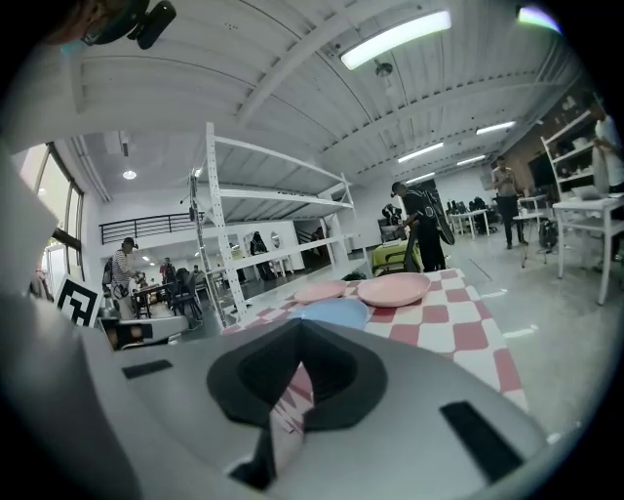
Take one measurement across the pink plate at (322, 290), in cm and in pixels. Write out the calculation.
Real size ~ 24.9 cm
Edge pixels: (293, 297), (345, 286)
Apparent size = sqrt((345 - 293)**2 + (297 - 286)**2) = 53 px
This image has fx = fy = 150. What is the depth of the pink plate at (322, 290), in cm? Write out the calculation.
Distance from the camera = focal length * real size / apparent size = 150 * 24.9 / 53 = 70.5 cm
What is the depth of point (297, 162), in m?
1.330
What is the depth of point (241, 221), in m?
1.408
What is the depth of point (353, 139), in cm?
235.4
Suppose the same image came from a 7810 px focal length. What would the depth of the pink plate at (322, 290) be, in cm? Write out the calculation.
Distance from the camera = focal length * real size / apparent size = 7810 * 24.9 / 53 = 3669.2 cm
